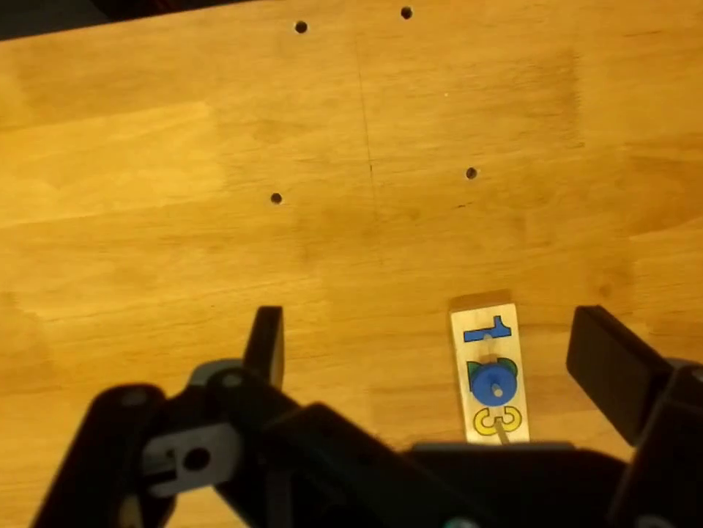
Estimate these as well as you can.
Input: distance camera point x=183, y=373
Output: 49 centimeters
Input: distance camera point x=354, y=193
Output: 45 centimeters
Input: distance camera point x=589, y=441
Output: 49 centimeters
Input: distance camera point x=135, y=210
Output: 46 centimeters
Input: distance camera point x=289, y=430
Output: 9 centimeters
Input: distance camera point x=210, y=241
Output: 46 centimeters
